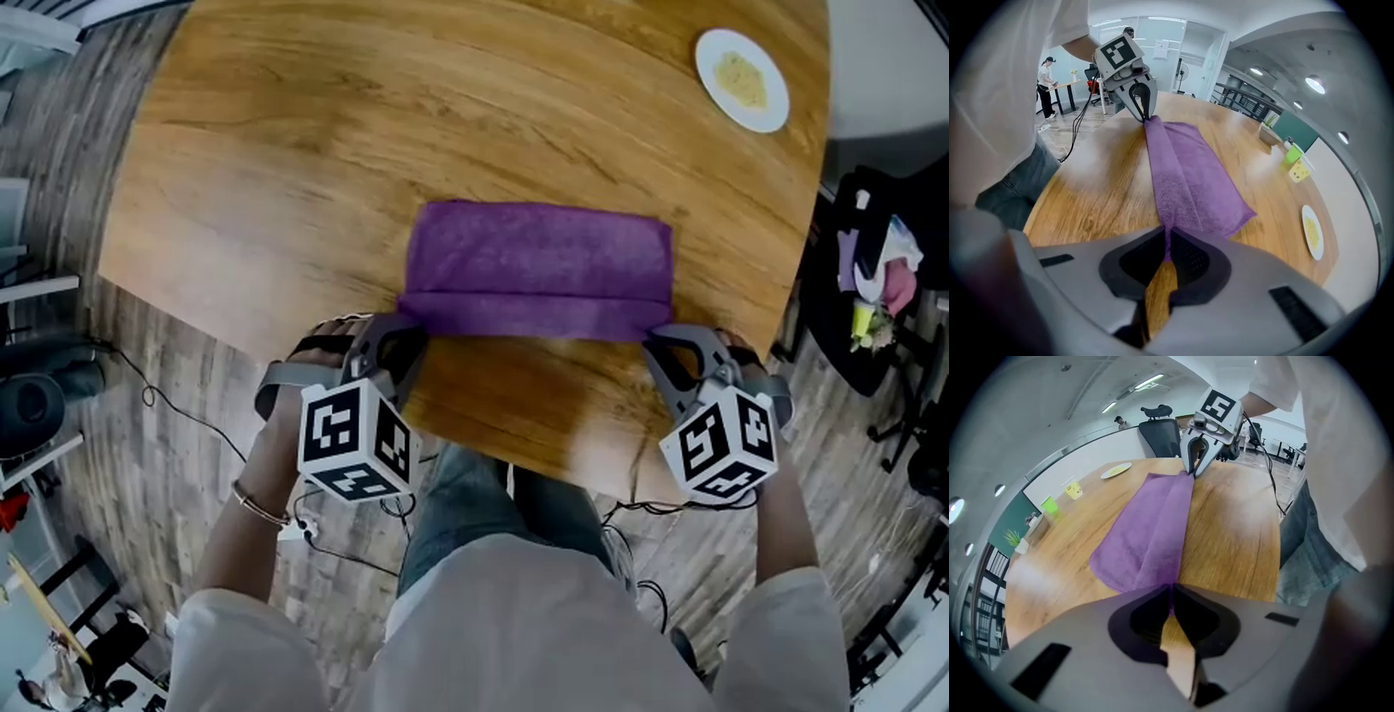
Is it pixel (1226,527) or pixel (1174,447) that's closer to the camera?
The nearer one is pixel (1226,527).
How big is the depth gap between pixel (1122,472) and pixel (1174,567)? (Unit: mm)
It's 266 millimetres deeper.
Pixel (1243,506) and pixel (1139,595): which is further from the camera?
Pixel (1243,506) is deeper.
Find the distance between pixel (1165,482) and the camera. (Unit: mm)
259 millimetres or so.
